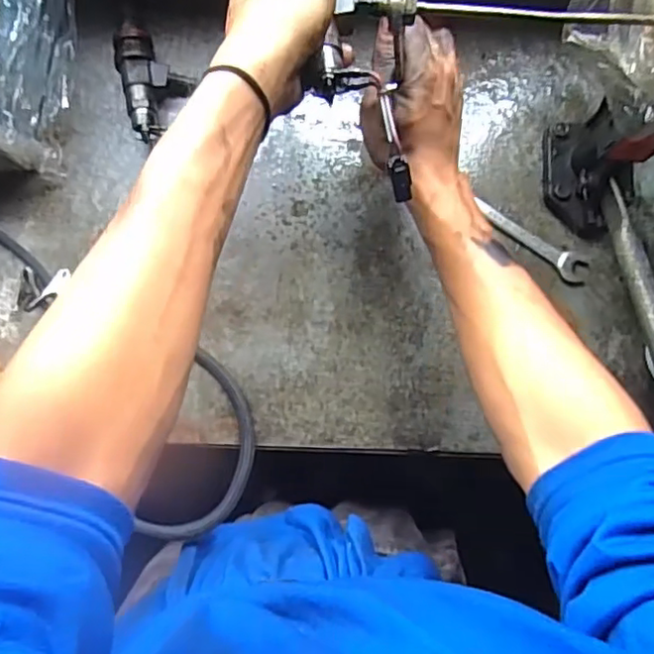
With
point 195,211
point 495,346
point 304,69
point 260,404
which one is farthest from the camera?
point 260,404

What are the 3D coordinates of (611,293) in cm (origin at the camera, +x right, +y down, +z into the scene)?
(27.9, -3.3, 60.6)

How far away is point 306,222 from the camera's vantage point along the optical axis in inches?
23.92

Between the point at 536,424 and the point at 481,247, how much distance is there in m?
0.134

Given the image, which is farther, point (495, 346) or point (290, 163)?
point (290, 163)

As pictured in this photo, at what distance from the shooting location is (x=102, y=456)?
27.3 cm

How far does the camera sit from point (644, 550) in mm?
279

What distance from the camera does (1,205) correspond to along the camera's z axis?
1.965ft

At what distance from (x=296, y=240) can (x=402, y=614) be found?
13.74 inches

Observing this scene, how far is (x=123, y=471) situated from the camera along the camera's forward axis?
0.917 ft

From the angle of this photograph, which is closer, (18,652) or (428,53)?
(18,652)

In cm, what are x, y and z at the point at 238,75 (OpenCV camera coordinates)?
(-4.7, -13.2, 32.2)

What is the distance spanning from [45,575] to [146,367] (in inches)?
3.87

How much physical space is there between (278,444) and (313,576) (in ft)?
0.437

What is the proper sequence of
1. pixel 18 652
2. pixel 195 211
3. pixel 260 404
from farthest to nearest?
pixel 260 404
pixel 195 211
pixel 18 652

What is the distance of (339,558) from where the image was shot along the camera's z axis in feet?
1.697

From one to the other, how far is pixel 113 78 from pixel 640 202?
0.533 metres

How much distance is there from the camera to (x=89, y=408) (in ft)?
0.897

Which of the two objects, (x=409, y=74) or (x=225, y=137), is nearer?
(x=225, y=137)

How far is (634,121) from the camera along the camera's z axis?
1.539ft

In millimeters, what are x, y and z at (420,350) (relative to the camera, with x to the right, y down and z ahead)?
(91, 22, 601)

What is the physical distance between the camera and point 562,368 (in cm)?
39.6
